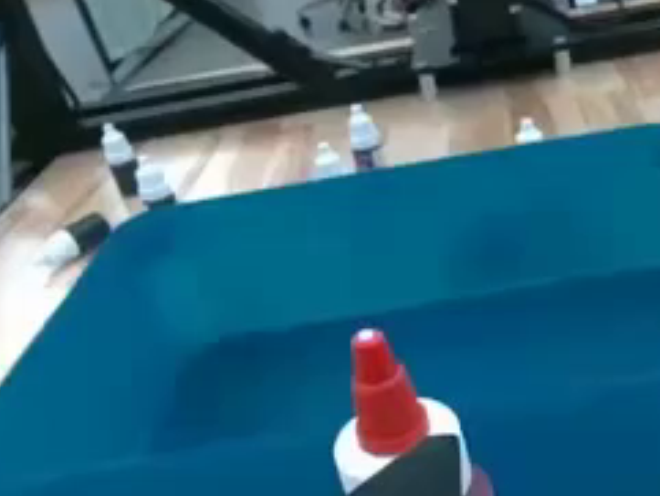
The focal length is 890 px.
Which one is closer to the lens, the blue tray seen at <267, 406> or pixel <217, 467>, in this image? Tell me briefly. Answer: Depth-wise, of the blue tray seen at <267, 406> and pixel <217, 467>, the nearer is pixel <217, 467>.
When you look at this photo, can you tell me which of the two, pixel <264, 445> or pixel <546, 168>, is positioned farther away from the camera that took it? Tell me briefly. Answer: Between pixel <264, 445> and pixel <546, 168>, the one lying at greater depth is pixel <546, 168>.
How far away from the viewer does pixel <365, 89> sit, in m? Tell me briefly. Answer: Pixel <365, 89> appears at a camera distance of 0.743 m.
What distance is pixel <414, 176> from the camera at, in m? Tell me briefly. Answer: Seen from the camera, pixel <414, 176> lies at a depth of 0.399 m.
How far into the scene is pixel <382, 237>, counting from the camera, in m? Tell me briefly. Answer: Relative to the camera, pixel <382, 237> sits at a depth of 0.415 m.
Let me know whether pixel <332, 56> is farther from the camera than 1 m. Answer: no
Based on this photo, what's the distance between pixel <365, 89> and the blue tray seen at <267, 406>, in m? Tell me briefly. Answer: A string stretched from pixel <365, 89> to the blue tray seen at <267, 406> would measure 0.412 m.
